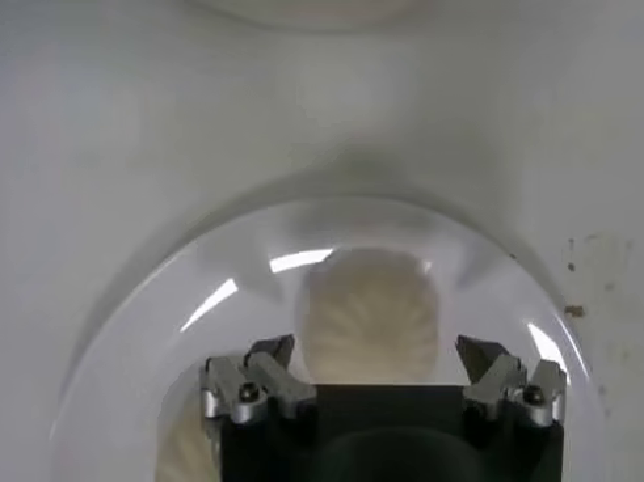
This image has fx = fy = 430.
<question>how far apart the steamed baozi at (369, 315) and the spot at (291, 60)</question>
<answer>Just about 163 mm.</answer>
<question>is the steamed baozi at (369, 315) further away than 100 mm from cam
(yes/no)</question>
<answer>yes</answer>
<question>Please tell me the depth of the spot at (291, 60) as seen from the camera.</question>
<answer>I'd say 269 mm.</answer>
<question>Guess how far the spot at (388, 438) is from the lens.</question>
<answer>I'd say 131 mm.</answer>
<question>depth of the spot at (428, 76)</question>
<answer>Close to 272 mm.</answer>
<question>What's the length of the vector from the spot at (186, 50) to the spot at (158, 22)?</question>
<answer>Best guess: 24 mm.</answer>
